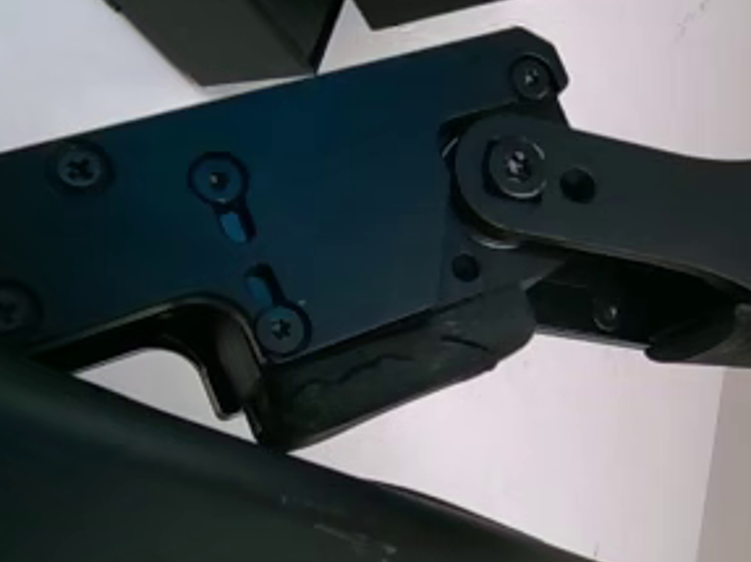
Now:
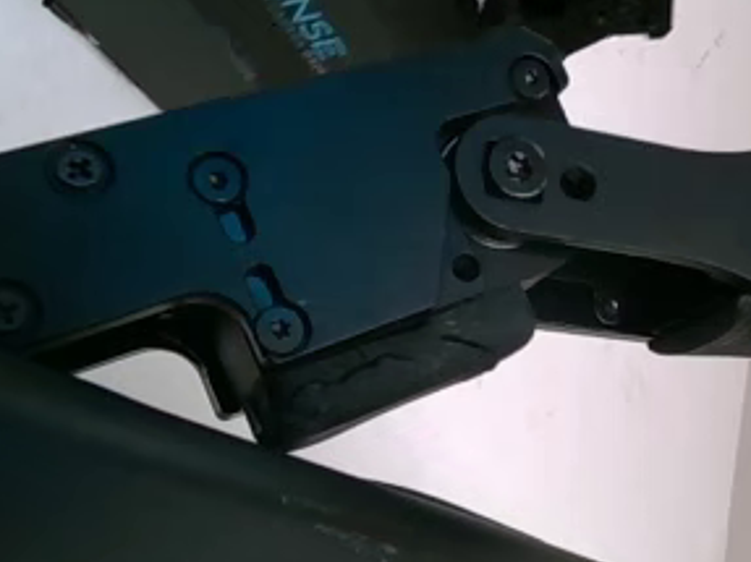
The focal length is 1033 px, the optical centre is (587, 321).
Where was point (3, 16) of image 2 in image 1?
out of view
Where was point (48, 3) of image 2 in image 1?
out of view
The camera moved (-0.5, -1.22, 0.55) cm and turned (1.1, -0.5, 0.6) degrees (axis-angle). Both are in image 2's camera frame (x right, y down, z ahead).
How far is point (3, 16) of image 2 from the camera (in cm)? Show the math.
Match in image 1: out of view, so can't triangulate
Depth ≈ 20.2 cm
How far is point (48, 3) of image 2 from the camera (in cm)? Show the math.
Match in image 1: out of view, so can't triangulate
Depth ≈ 21.0 cm
